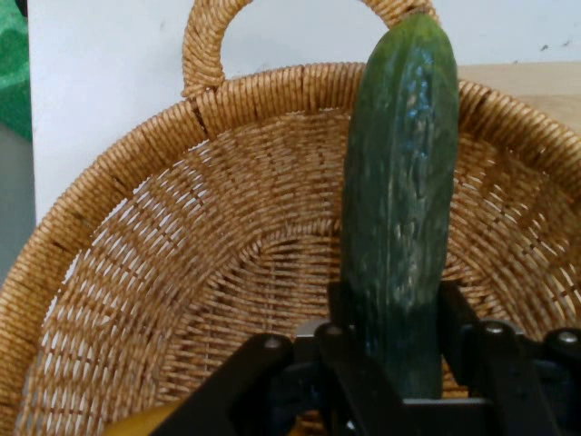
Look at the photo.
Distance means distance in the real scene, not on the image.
distance the point at (98,30) to the point at (224,157): 221 millimetres
range to the point at (98,30): 414 millimetres
distance the point at (280,130) to the point at (542,299): 134 millimetres
the point at (311,178) depth (from camera): 271 millimetres
depth order the point at (280,130) vs the point at (129,422) - farther: the point at (280,130)
